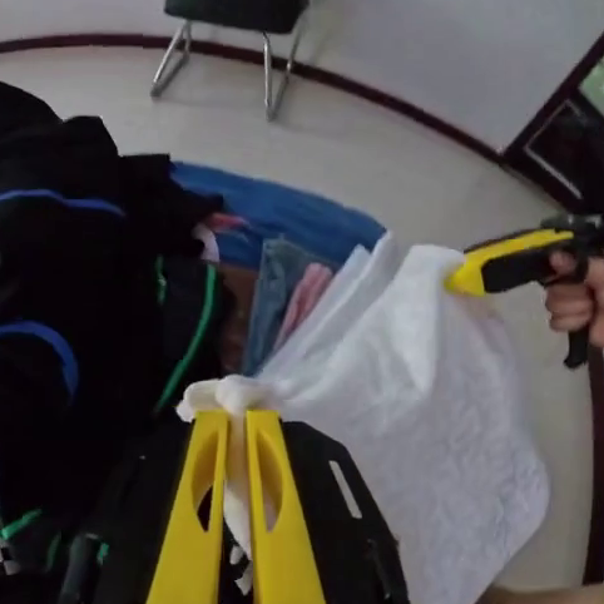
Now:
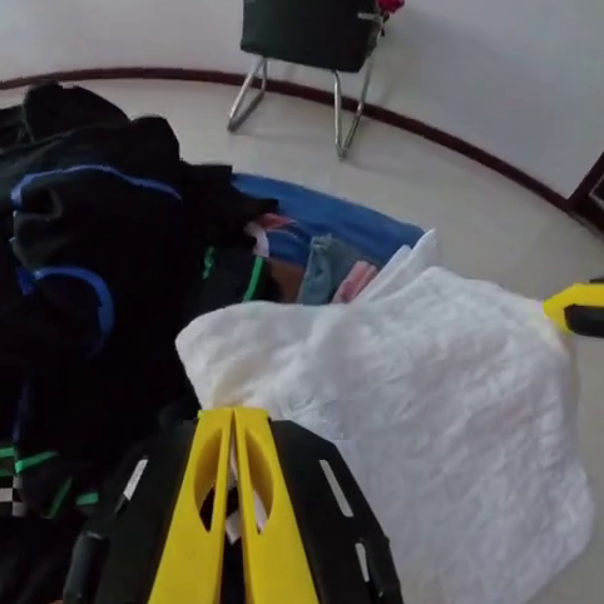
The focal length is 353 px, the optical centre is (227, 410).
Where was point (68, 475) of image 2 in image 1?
[57, 530]
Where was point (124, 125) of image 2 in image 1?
[54, 129]
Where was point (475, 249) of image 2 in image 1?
[410, 208]
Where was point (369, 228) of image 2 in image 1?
[318, 222]
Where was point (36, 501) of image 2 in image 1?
[31, 561]
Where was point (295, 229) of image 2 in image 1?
[244, 230]
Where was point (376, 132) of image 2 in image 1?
[307, 91]
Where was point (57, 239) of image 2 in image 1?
[0, 292]
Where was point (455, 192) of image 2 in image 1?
[388, 150]
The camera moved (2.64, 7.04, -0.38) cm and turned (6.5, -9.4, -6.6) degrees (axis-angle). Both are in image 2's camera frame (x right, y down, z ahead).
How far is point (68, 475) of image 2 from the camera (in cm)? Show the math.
Match in image 1: (57, 530)
Lens distortion: too large to triangulate
Estimated depth: about 31.8 cm
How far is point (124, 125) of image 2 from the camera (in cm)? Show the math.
Match in image 1: (54, 129)
Lens distortion: too large to triangulate
Estimated depth: about 34.4 cm
